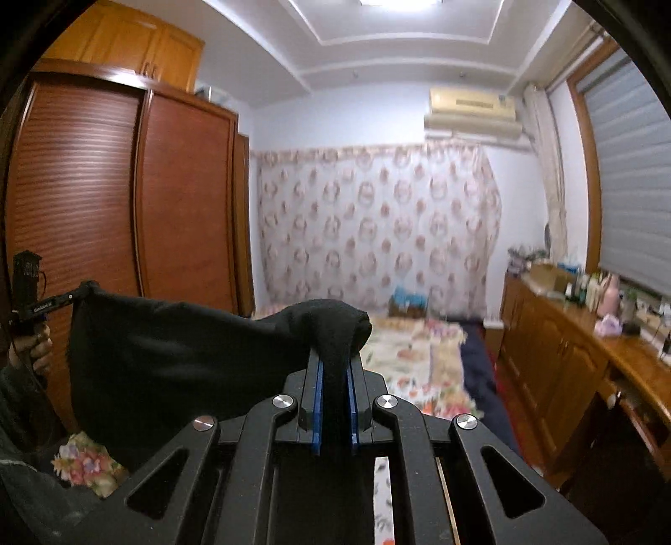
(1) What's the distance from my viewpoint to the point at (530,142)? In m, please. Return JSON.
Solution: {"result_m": 1.46}
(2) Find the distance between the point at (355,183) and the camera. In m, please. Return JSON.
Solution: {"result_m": 2.13}
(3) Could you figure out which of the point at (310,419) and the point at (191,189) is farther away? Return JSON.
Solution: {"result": "point at (191,189)"}
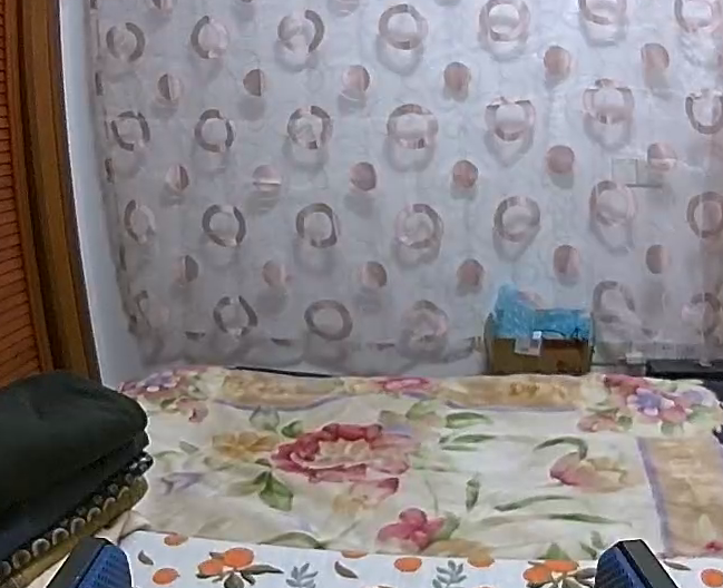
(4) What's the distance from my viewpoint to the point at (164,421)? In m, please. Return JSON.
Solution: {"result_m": 1.27}
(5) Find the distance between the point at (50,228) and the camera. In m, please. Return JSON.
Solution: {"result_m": 1.35}
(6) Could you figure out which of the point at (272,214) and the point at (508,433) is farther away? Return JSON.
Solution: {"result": "point at (272,214)"}
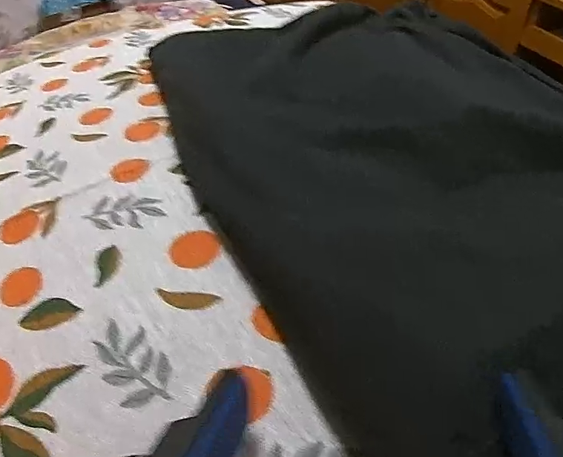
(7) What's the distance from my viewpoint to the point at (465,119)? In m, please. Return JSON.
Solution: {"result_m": 0.21}
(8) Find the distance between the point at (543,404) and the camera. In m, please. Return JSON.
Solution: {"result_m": 0.09}
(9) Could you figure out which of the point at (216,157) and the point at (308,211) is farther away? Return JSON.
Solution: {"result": "point at (216,157)"}
